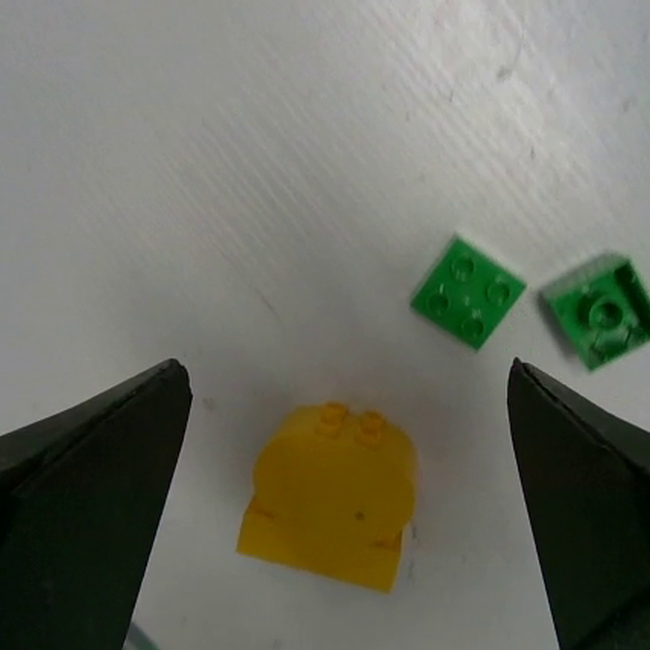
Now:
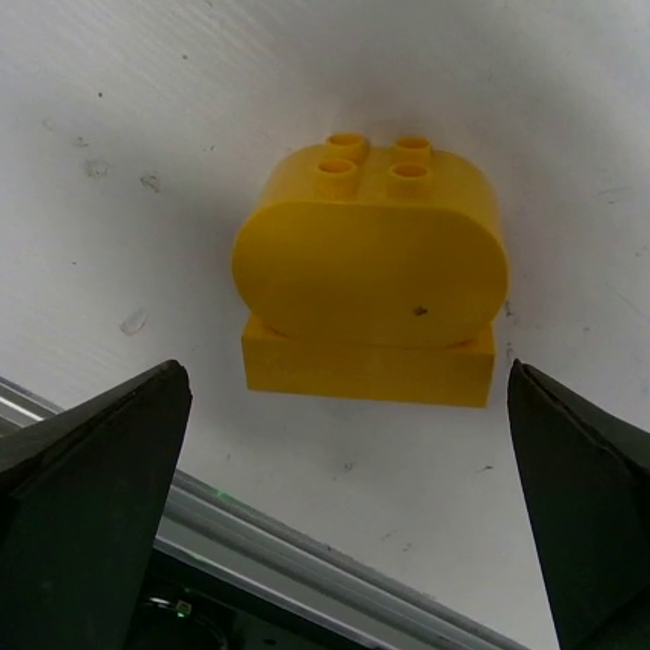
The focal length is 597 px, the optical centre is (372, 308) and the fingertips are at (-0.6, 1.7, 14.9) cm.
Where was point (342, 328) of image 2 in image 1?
[309, 519]
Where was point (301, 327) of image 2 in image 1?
[284, 513]
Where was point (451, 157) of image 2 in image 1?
[394, 427]
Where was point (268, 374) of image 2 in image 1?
[252, 543]
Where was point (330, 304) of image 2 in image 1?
[306, 501]
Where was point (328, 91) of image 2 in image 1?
[331, 377]
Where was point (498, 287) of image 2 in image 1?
[408, 510]
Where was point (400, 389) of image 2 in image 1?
[336, 569]
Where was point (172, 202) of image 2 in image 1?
[219, 419]
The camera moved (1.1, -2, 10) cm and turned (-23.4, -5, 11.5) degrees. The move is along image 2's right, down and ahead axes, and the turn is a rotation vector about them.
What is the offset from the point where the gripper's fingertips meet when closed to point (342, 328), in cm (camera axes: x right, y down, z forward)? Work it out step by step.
In image 1: (309, 519)
Lens distortion: small
Corrected for the turn = (309, 519) rotated by (23.4, 5, -11.5) degrees = (381, 271)
Disparity in y = 271 - 328 = -57 px
Pixels from centre = 271 - 308 = -37 px
Depth = (focal length * move down - pixels from centre * move ahead) / disparity = (597 * (-2) - (-37) * 10) / (-57) = (-1194 - (-370)) / (-57) = -824 / (-57) = 14.5 cm
Right of the camera = (x - centre x) * depth / focal length = (342 - 372) * 14.5 / 597 = -0.7 cm
Down from the camera = (y - centre y) * depth / focal length = (328 - 308) * 14.5 / 597 = 0.5 cm
From the fingertips = (right, down, depth) - fingertips = (-0.7, 0.5, 14.5) - (-0.6, 1.7, 14.9) = (-0.1, -1.2, -0.4) cm
Would the fingertips close on that exact spot? maybe
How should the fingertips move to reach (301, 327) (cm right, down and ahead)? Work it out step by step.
In image 1: (284, 513)
Lens distortion: small
Corrected for the turn = (284, 513) rotated by (23.4, 5, -11.5) degrees = (357, 270)
Disparity in y = 270 - 327 = -57 px
Pixels from centre = 270 - 308 = -38 px
Depth = (focal length * move down - pixels from centre * move ahead) / disparity = (597 * (-2) - (-38) * 10) / (-57) = (-1194 - (-380)) / (-57) = -814 / (-57) = 14.3 cm
Right of the camera = (x - centre x) * depth / focal length = (301 - 372) * 14.3 / 597 = -1.7 cm
Down from the camera = (y - centre y) * depth / focal length = (327 - 308) * 14.3 / 597 = 0.5 cm
From the fingertips = (right, down, depth) - fingertips = (-1.7, 0.5, 14.3) - (-0.6, 1.7, 14.9) = (-1.1, -1.2, -0.6) cm
Would the fingertips close on that exact spot? maybe
